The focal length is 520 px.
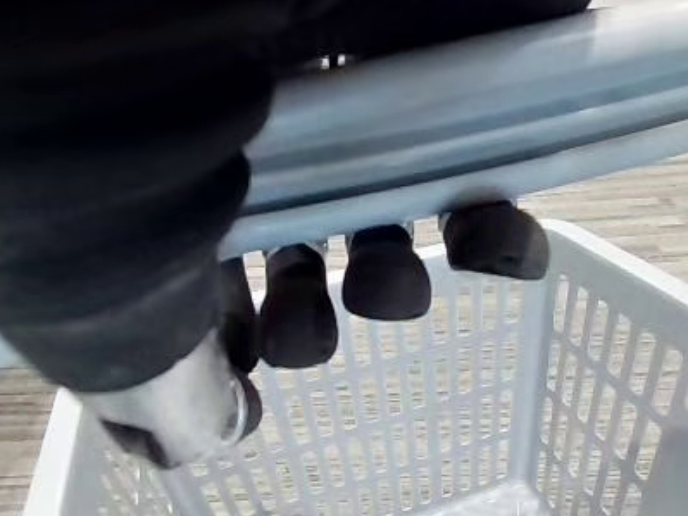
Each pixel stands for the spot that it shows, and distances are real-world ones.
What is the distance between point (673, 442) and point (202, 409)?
0.248m

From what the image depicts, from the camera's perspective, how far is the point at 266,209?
82 millimetres

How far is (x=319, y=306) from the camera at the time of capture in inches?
4.77

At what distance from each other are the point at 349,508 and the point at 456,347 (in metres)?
0.134

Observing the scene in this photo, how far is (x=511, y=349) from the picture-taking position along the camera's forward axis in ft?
1.061

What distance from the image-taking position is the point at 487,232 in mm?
98

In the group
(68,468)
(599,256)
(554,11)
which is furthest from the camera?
(599,256)

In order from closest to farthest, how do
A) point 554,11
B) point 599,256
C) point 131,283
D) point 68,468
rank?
1. point 131,283
2. point 554,11
3. point 68,468
4. point 599,256

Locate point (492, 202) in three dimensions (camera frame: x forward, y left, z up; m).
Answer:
(0.097, -0.026, 0.010)

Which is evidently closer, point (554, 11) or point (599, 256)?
point (554, 11)

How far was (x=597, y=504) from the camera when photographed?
0.306 metres

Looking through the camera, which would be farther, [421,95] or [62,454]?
[62,454]

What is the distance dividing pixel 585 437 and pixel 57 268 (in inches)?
12.51

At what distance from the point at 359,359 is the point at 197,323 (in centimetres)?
23.5

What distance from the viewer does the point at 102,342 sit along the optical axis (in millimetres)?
62

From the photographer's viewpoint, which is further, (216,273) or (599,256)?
(599,256)

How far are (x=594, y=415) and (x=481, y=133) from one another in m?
0.262

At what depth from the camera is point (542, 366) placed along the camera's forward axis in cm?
32.8

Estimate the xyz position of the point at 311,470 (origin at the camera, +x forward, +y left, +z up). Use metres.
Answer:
(0.319, 0.021, -0.133)

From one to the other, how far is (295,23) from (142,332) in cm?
4.4

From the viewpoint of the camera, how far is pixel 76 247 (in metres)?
0.054

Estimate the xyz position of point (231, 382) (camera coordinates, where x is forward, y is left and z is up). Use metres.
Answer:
(0.087, 0.019, -0.021)

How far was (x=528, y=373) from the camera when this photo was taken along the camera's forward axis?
0.334m
